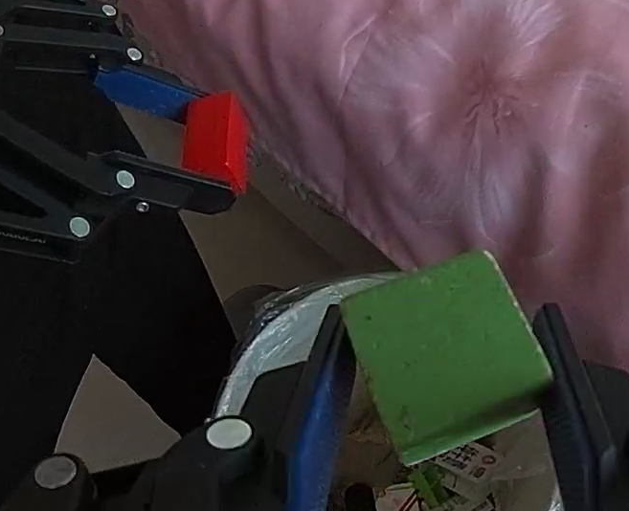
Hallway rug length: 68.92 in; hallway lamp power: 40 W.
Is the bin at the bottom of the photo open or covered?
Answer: The bin is open, with some litter visible inside it.
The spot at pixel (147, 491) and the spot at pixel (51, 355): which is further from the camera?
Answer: spot at pixel (51, 355)
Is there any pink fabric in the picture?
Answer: Yes, there is.
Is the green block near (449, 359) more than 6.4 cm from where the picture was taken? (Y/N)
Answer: Y
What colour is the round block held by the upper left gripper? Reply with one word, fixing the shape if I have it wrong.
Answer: Rectangular
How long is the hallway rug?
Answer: 68.92 in
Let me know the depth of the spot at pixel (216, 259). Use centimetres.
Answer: 81.1
